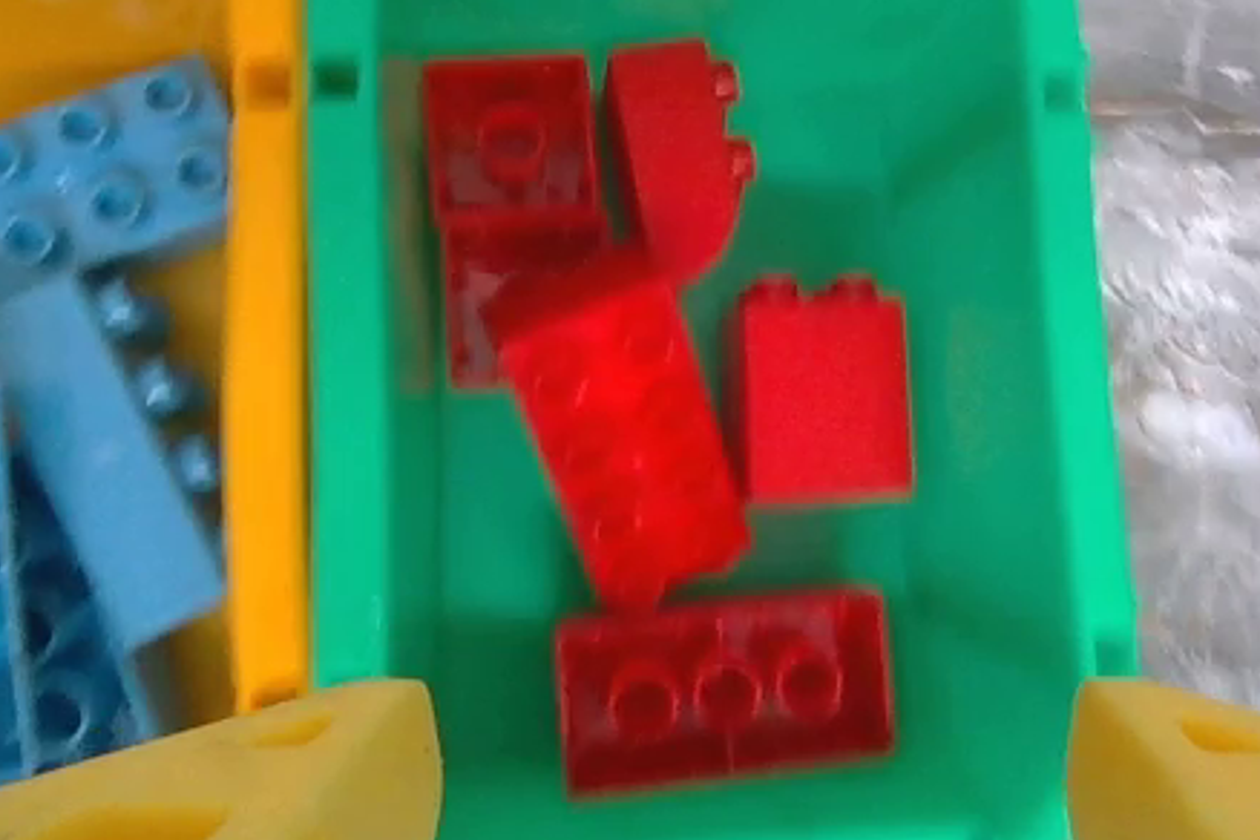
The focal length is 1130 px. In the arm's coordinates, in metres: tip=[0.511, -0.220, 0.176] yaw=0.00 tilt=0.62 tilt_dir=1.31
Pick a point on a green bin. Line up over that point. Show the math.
Green bin: at (1011, 352)
Going straight down, the gripper lands at: (635, 607)
Gap right in the image ≈ 0.059 m
Gap up in the image ≈ 0.044 m
Image right, in the arm's axes = (cos(yaw), sin(yaw)) = (cos(0.00), sin(0.00)) = (1.000, 0.000)
Image up, in the arm's axes = (-sin(yaw), cos(yaw)) = (0.000, 1.000)
Move = gap right * image right + gap up * image up = 0.059 * (1.000, 0.000) + 0.044 * (0.000, 1.000) = (0.059, 0.044) m
Target = tip + move = (0.511, -0.220) + (0.059, 0.044) = (0.570, -0.176) m
Length of the move = sqrt(0.059^2 + 0.044^2) = 0.074 m
Lined up to begin with (within 0.02 m)? 0.074 >= 0.02, so no
